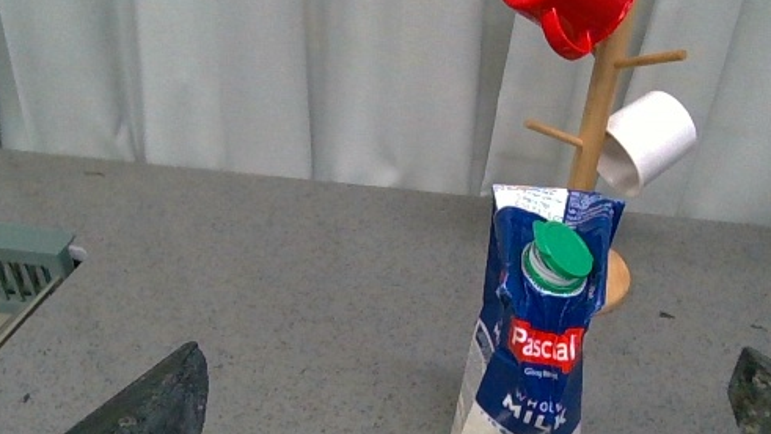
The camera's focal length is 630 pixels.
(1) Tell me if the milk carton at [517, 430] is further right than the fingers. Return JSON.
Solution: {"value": true}
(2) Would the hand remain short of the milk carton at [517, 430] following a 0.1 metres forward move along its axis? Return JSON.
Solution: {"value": true}
